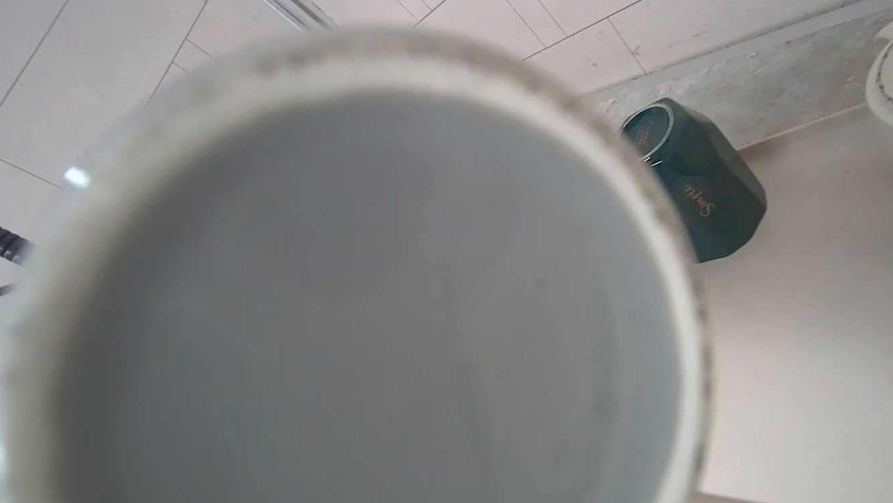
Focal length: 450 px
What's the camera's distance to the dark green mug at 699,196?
approx. 33.6 centimetres
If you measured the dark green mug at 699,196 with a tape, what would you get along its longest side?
approx. 13.2 centimetres
